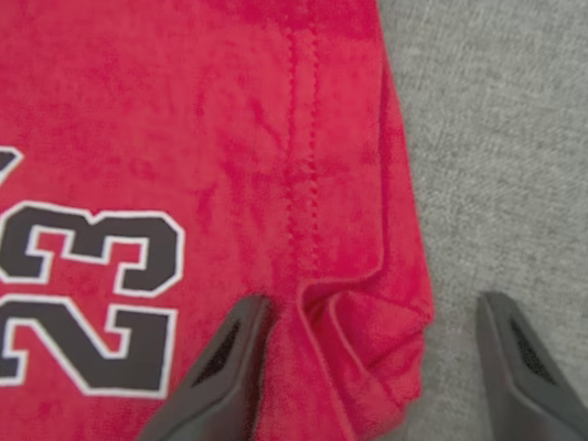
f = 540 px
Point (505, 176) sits 10.2 cm from the camera.
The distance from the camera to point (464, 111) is 10.9 cm.
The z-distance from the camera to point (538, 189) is 9.9 cm.
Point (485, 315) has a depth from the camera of 8.9 cm.
